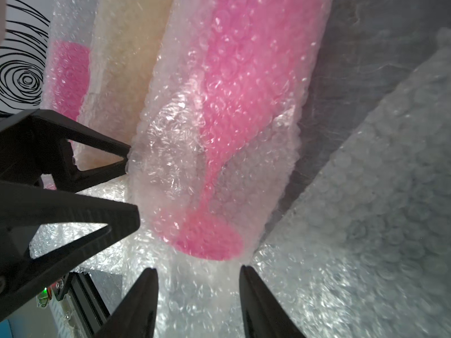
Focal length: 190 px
the bubble wrap tube at (364, 262) separation from fingertips (cm): 11.3
